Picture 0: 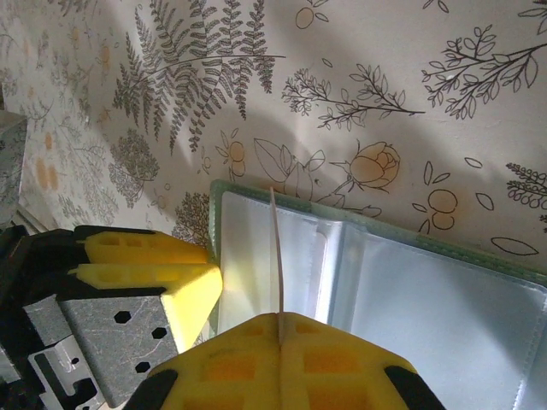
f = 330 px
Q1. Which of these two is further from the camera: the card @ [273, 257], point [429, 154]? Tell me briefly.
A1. It's the card @ [273, 257].

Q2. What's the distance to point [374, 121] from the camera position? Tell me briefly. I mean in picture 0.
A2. Approximately 119 millimeters.

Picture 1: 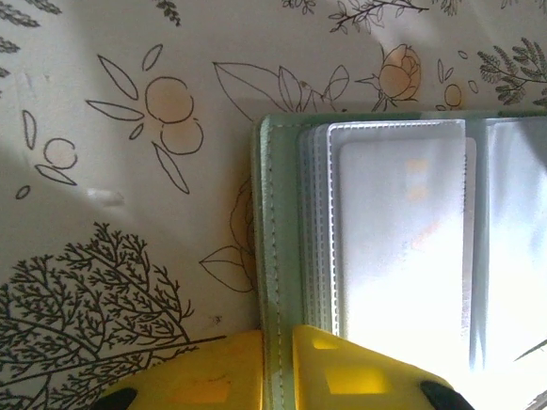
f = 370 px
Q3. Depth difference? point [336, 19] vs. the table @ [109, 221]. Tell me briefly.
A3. Something like 24 millimeters.

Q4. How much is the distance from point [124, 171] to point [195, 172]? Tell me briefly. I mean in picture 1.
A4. Somewhere around 15 millimeters.

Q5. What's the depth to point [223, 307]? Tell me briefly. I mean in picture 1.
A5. It's 91 millimeters away.

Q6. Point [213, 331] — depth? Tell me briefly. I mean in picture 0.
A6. It's about 196 millimeters away.

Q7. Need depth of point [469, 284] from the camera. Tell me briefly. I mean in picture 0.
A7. Somewhere near 101 millimeters.

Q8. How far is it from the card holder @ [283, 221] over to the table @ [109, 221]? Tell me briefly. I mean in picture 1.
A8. They're about 39 millimeters apart.

